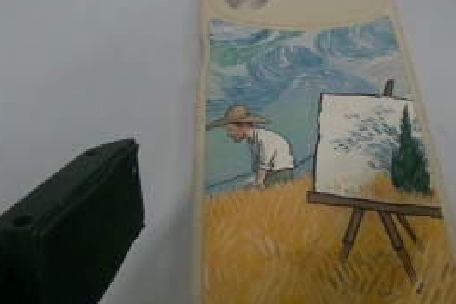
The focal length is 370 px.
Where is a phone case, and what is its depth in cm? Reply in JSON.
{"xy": [326, 256], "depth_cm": 10.9}
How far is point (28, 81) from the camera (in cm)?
14.5
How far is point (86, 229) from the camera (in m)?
0.066
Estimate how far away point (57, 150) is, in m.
0.133
